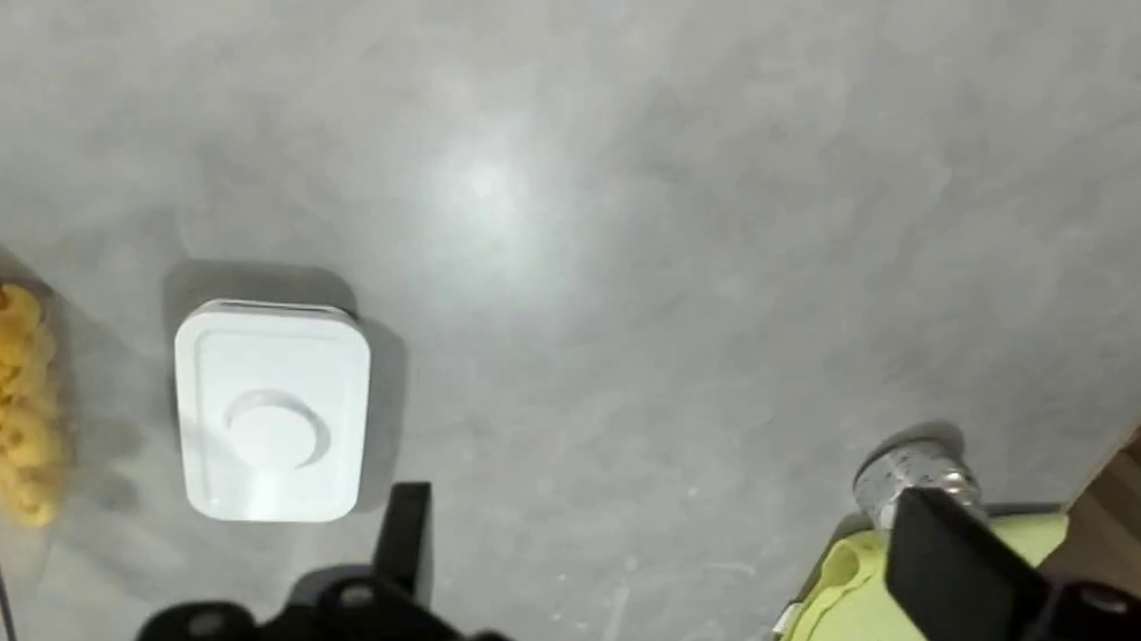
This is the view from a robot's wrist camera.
(1) Estimate the white lid @ x=271, y=359's real width, not how big it looks in the image.
Solution: 105 mm
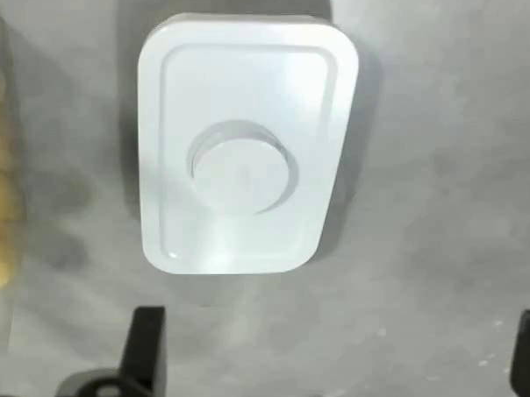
(2) Estimate the lid @ x=246, y=76's real width, not how big it looks in the image.
Solution: 104 mm
